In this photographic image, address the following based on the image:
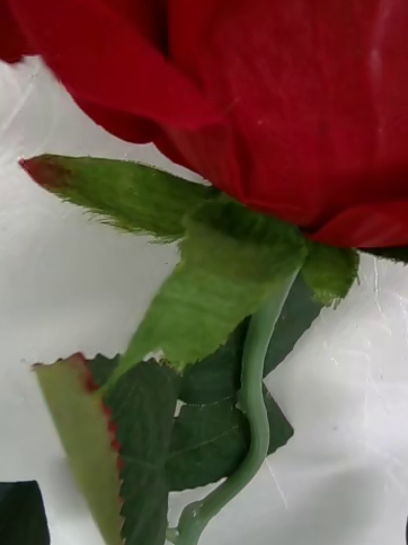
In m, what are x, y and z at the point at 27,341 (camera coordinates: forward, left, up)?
(0.107, 0.042, -0.017)

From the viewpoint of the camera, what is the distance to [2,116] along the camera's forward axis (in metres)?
0.094

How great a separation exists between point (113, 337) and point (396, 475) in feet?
0.281

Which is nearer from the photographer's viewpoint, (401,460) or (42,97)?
(42,97)

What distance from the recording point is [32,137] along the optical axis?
9.5 centimetres

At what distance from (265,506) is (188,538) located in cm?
2.3

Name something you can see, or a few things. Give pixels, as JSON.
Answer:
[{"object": "rose", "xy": [322, 70]}]

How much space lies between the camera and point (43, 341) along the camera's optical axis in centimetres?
10.7

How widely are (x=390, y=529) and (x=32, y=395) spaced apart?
10.6cm

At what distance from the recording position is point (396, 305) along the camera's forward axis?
0.351ft

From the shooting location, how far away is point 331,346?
0.109 m

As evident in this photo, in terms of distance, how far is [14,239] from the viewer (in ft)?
0.331

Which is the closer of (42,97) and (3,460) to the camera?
(42,97)

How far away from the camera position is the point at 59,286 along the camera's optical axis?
0.104 metres

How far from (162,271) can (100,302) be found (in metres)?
0.017

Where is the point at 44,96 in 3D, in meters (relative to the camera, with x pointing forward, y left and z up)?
(0.093, 0.033, 0.037)

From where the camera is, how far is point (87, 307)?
4.15 inches
